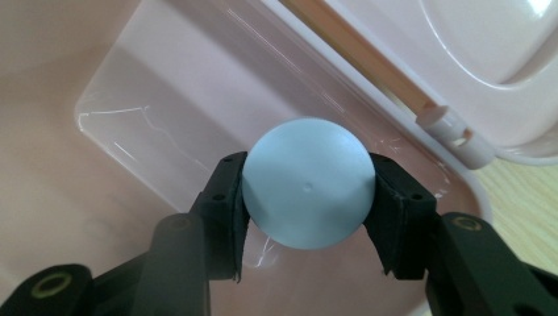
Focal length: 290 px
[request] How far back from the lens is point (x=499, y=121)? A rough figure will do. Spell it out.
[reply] ten centimetres
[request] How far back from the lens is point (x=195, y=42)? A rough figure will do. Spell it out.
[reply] twenty-one centimetres
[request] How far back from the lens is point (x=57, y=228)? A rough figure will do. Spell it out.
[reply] sixteen centimetres
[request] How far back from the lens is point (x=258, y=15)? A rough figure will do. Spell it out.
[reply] nineteen centimetres
